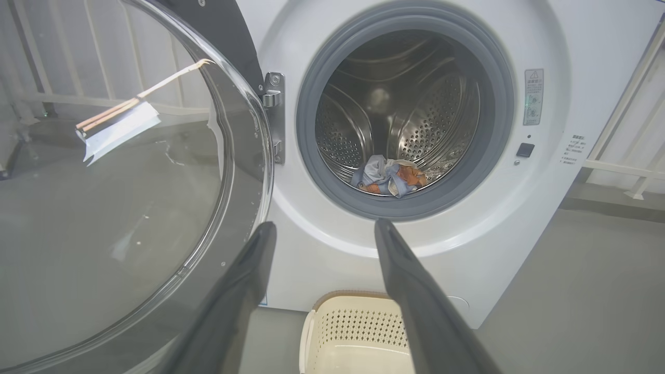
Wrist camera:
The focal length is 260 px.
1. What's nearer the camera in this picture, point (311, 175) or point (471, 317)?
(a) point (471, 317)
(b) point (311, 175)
b
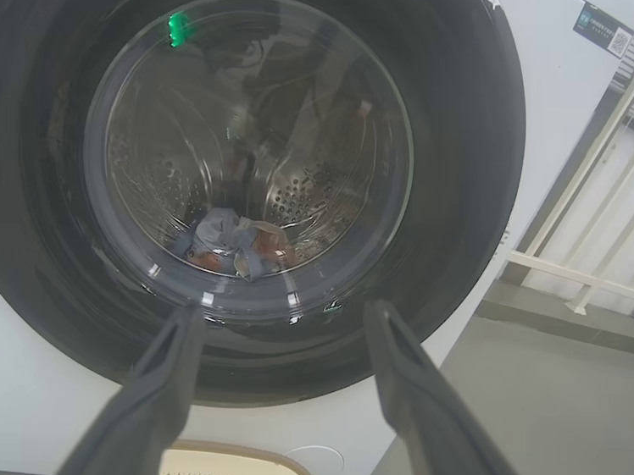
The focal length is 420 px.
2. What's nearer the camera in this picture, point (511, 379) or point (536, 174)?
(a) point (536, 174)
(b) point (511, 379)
a
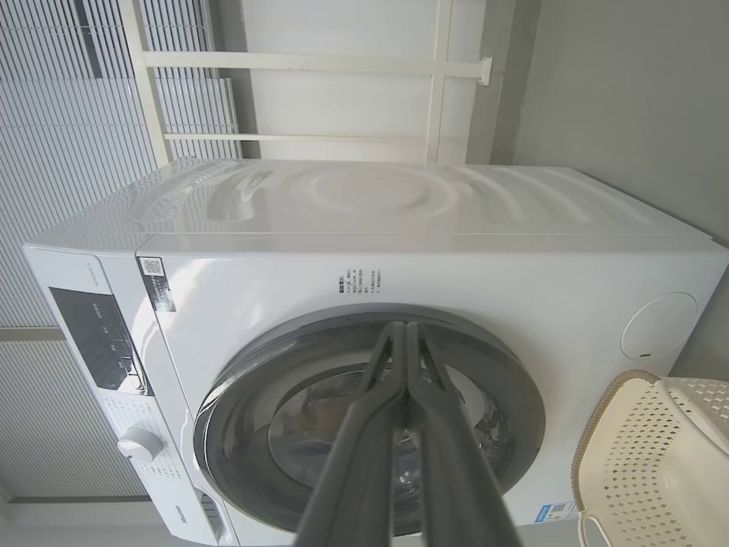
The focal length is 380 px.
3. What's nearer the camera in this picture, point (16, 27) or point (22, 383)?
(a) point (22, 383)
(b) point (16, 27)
b
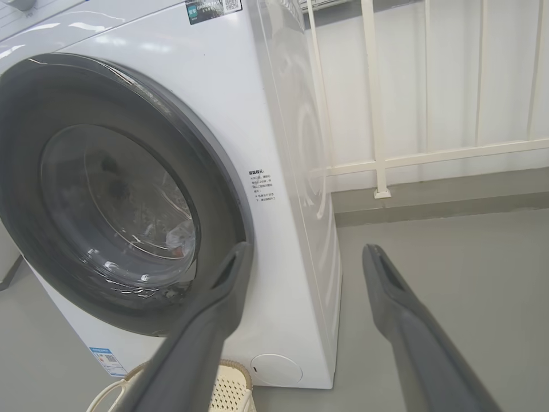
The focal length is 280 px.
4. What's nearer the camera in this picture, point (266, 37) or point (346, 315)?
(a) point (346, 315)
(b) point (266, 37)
b
